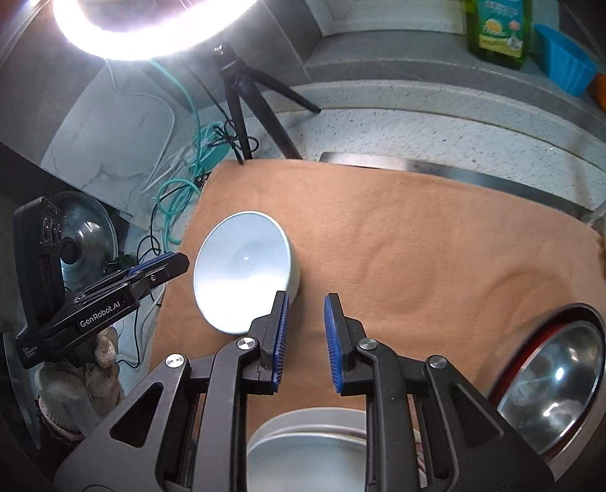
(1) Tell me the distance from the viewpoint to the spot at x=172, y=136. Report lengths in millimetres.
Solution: Roughly 462 millimetres
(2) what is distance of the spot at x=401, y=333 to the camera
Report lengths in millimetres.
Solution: Roughly 174 millimetres
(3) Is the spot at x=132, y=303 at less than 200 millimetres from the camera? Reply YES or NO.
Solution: YES
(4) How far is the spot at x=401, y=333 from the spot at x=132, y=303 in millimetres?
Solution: Roughly 206 millimetres
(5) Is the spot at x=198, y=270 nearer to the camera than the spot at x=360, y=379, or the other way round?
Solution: The spot at x=360, y=379
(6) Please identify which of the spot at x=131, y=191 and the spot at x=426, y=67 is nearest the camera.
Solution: The spot at x=426, y=67
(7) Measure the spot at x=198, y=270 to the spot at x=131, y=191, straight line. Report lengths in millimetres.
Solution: Roughly 370 millimetres
